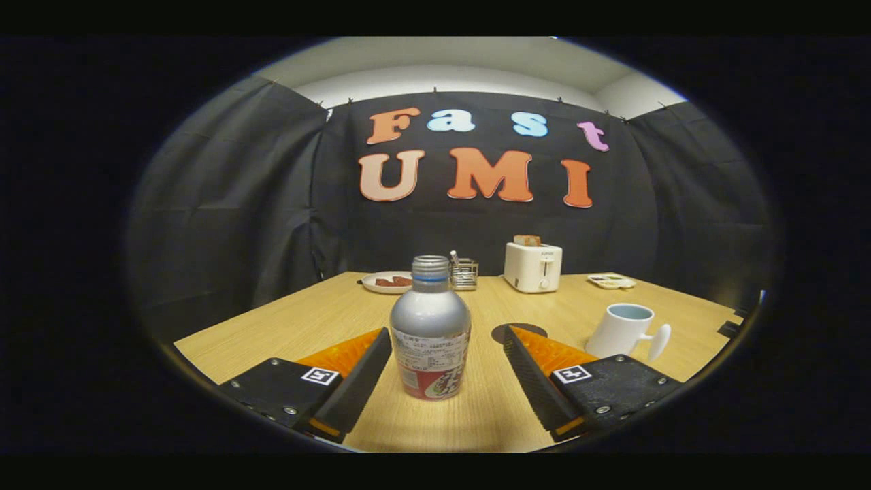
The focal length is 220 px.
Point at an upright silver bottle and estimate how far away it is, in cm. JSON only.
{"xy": [431, 327], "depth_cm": 16.9}
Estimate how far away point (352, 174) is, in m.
0.954
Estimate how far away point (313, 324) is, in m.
0.385
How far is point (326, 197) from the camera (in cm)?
93.7
